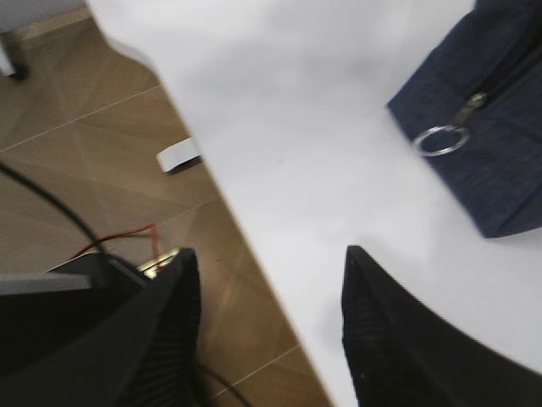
How far should the end effector advance along its axis to be level with the bag @ (467, 110)?

129mm from the fingertips.

In tool terms, how much left/right and up/down until the tool tip points at the bag @ (467, 110)?

Go 114mm right and 16mm up.

